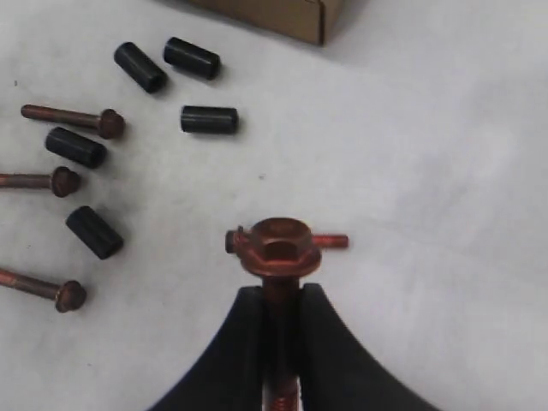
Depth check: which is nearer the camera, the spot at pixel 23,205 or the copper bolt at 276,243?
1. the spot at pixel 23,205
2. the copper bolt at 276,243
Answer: 2
